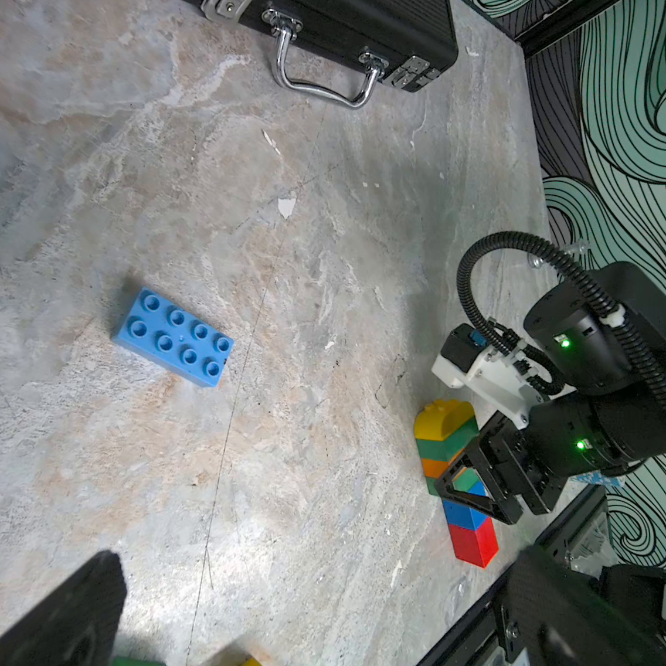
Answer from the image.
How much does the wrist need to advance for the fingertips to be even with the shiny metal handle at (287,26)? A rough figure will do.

31 cm

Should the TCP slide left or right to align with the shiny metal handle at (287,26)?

left

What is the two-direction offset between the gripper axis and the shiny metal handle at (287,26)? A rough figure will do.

2 cm left and 15 cm up

